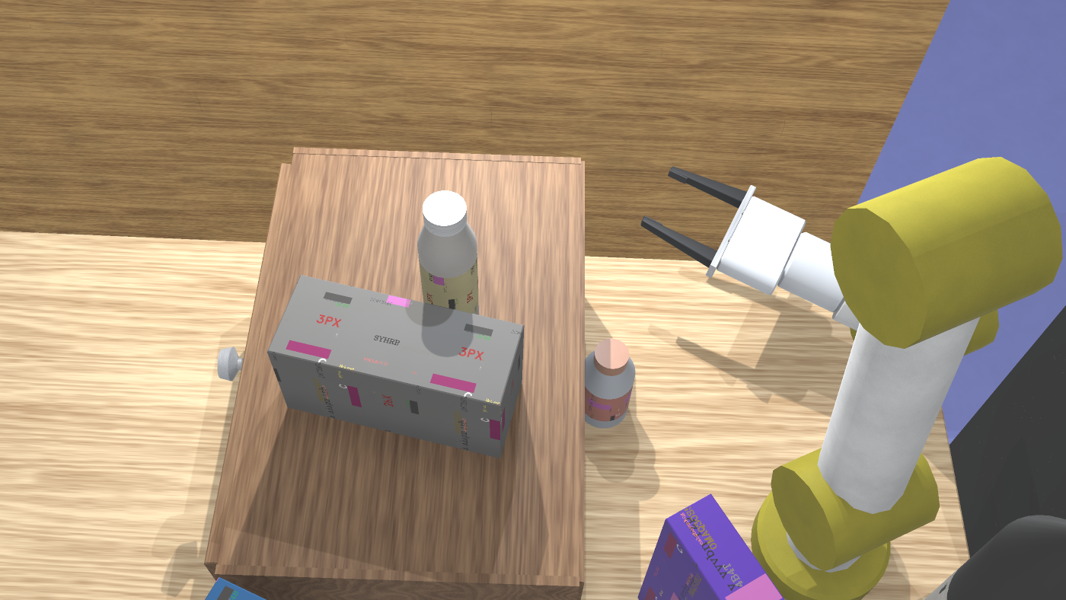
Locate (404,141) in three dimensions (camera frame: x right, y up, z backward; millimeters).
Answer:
(-153, 189, -1292)

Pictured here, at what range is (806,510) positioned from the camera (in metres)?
0.825

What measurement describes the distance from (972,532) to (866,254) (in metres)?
0.917

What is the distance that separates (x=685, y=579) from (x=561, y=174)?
0.353 m

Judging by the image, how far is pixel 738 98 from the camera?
3.974 ft

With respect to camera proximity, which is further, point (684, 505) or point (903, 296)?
point (684, 505)

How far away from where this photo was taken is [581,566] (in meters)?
0.749

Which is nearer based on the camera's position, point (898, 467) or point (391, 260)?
point (898, 467)

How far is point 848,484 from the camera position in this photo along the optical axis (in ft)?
2.580

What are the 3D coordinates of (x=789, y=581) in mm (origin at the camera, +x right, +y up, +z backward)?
(213, -233, -901)

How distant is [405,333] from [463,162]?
9.43 inches

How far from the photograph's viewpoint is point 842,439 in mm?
762

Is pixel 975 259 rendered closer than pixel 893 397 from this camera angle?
Yes

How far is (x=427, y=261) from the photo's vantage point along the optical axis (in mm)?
767

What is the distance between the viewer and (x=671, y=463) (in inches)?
39.05

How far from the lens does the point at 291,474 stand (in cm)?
77.9

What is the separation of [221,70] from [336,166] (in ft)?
1.156
